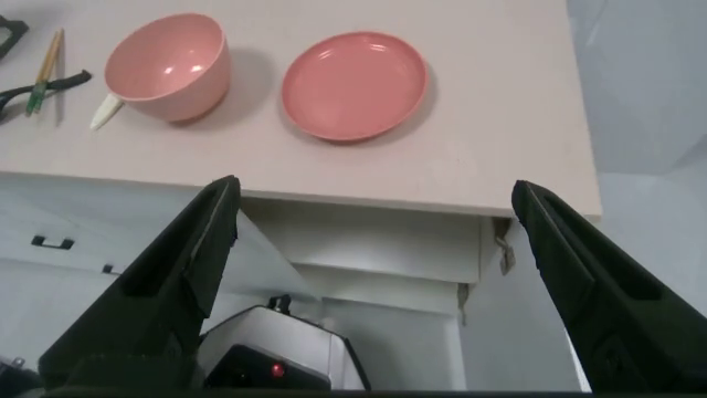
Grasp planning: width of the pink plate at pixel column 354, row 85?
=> 17.4 centimetres
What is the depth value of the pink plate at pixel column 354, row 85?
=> 43.4 centimetres
